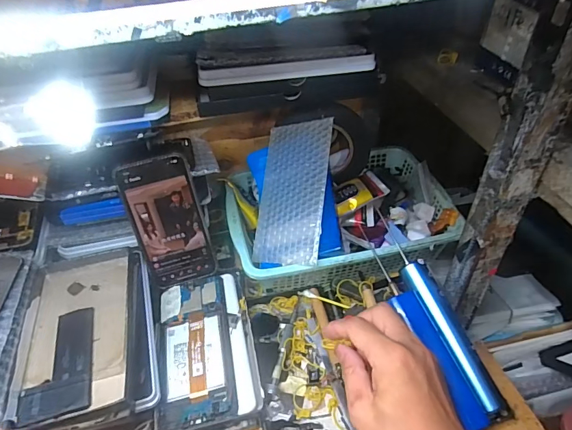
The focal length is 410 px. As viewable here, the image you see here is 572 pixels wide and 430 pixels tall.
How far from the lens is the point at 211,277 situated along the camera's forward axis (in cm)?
48.0

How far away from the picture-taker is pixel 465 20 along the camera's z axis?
41.4 centimetres

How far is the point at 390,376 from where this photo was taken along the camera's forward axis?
0.305 m

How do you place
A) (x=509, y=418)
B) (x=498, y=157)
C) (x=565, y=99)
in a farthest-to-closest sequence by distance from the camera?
(x=509, y=418) > (x=498, y=157) > (x=565, y=99)

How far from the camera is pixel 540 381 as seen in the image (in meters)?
0.496

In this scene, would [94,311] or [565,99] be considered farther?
[94,311]

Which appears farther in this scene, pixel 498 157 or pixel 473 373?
pixel 473 373

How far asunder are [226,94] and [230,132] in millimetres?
125

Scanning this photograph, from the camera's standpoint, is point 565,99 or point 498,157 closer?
point 565,99

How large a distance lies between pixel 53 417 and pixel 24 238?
188mm

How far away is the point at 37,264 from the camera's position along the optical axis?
0.440 metres

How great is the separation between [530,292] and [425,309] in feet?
0.832

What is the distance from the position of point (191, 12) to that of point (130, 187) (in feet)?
0.916

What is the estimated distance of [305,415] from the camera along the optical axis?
1.296 ft

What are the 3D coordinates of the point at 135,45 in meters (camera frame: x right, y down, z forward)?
(-0.134, -0.151, 0.367)

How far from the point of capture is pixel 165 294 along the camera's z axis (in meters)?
0.470

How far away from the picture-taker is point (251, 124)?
0.529 m

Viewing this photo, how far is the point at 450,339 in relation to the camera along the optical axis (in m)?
0.398

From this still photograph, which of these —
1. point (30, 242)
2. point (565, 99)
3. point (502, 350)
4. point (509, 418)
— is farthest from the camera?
point (502, 350)

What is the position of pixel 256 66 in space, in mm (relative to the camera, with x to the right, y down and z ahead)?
(-29, -144, 397)

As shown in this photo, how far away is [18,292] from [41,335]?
0.046 metres

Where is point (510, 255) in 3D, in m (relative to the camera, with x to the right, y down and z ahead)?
(0.326, 0.059, 0.596)

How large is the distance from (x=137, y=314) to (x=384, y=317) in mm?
241
